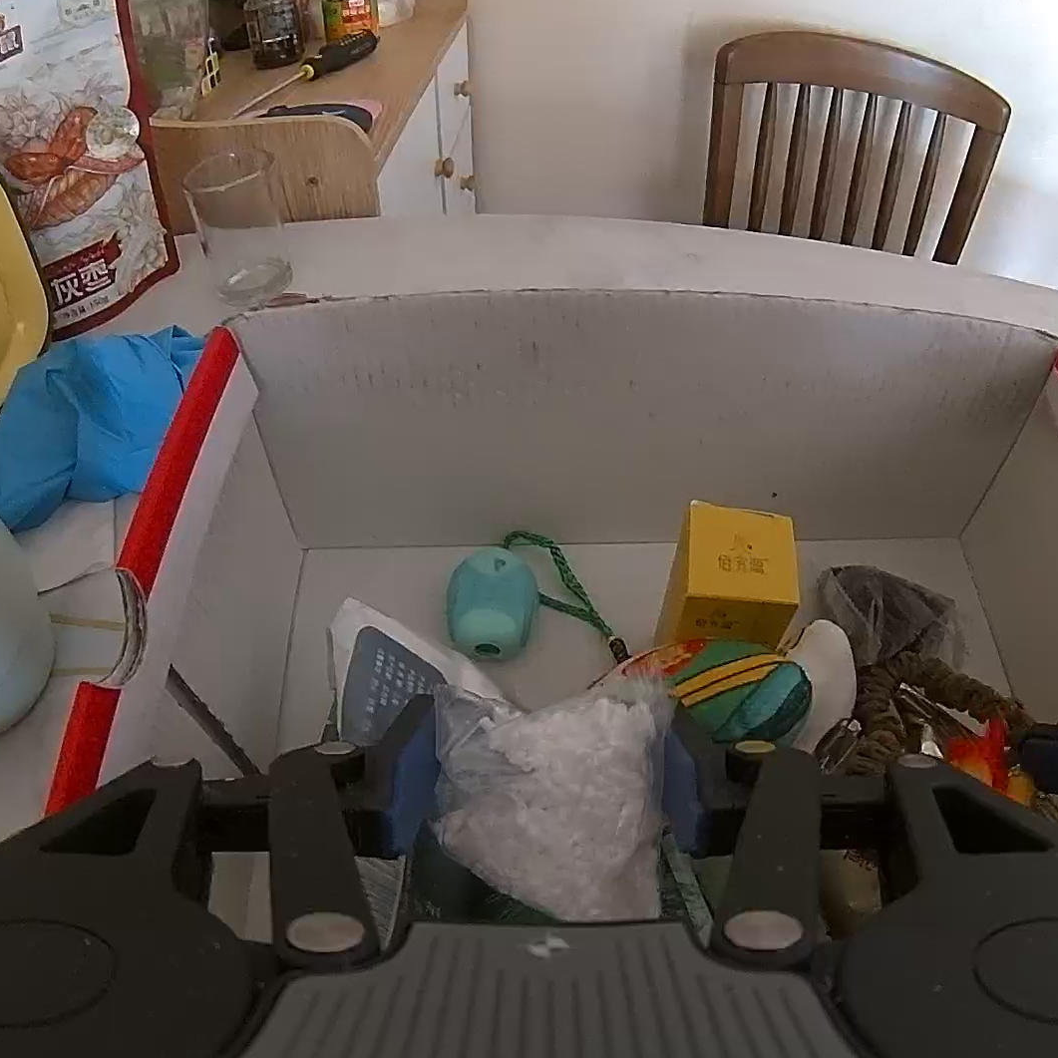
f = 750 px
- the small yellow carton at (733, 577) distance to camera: 19cm.
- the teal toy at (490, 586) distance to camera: 25cm.
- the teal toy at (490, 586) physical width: 3cm.
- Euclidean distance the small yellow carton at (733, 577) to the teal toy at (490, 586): 9cm.
